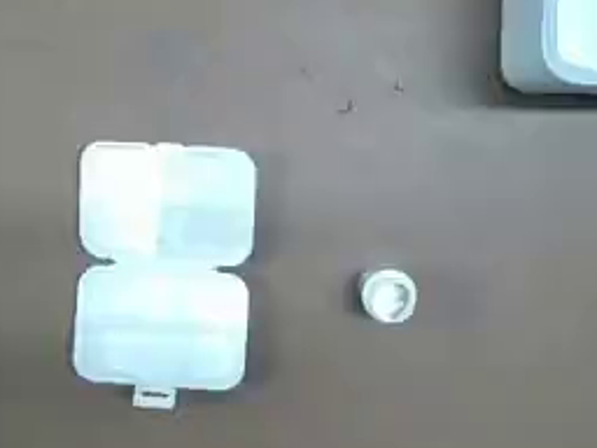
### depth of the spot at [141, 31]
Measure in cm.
57.5 cm

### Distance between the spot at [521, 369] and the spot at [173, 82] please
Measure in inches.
11.6 in

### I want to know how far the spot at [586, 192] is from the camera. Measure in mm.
588 mm

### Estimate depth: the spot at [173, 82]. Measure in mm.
578 mm

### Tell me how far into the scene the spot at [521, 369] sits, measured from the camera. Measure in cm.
59.8 cm

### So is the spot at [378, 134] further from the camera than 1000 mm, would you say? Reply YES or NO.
NO

